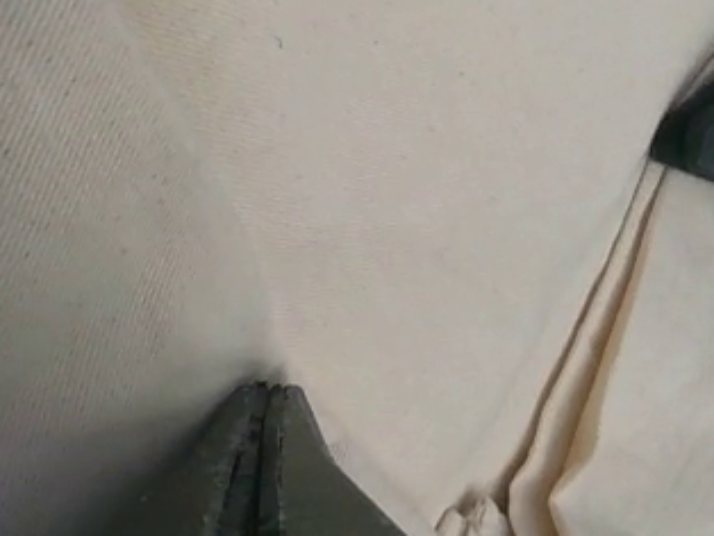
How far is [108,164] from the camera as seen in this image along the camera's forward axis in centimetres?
11.2

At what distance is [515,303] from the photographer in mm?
200

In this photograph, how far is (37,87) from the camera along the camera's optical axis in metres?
0.102

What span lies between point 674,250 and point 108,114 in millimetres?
183

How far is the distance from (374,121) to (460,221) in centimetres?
3.5

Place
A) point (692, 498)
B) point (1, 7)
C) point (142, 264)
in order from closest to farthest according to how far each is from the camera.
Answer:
point (1, 7) → point (142, 264) → point (692, 498)

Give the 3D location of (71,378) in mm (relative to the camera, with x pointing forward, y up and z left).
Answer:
(116, -15, 38)

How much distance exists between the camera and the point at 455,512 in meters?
0.210

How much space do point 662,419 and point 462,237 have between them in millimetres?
126

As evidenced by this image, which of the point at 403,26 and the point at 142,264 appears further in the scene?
the point at 403,26

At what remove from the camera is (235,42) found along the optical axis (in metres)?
0.125

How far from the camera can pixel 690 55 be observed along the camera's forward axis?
0.229 metres

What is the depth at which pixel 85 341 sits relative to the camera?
0.380ft

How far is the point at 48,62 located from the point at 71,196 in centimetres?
1.7

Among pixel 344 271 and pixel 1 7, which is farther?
pixel 344 271

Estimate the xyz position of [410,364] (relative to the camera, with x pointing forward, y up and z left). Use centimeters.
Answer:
(17.8, -1.9, -1.0)

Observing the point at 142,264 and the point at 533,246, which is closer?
the point at 142,264

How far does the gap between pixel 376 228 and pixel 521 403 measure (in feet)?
0.260

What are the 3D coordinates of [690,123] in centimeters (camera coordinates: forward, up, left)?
(23.0, 3.7, -8.5)

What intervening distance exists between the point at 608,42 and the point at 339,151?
0.086m

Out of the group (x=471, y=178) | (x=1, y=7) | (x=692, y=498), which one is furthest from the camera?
(x=692, y=498)

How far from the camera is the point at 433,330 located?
0.181m

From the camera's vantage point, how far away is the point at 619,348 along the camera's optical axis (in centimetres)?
23.8
